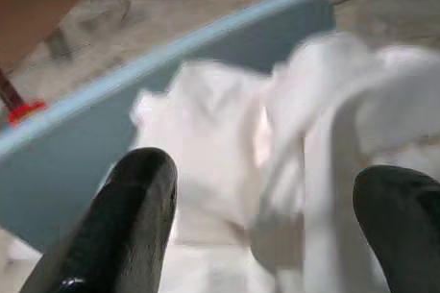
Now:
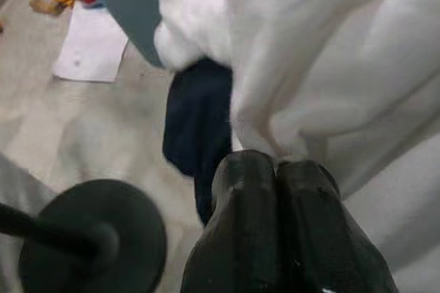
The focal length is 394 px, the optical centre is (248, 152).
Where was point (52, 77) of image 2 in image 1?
[8, 262]
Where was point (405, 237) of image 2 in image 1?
out of view
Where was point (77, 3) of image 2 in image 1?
hidden
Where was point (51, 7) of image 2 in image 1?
hidden
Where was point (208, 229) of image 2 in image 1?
on the gripper
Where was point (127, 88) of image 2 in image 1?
hidden
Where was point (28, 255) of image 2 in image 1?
out of view
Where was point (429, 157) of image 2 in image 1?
out of view
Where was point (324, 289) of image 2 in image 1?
on the gripper
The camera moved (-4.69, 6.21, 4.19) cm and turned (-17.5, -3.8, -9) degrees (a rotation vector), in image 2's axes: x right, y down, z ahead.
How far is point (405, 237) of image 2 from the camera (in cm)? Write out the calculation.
Match in image 1: out of view, so can't triangulate
Estimated depth ≈ 10.1 cm
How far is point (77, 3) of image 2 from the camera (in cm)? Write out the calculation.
Match in image 1: hidden, so can't triangulate
Estimated depth ≈ 108.9 cm
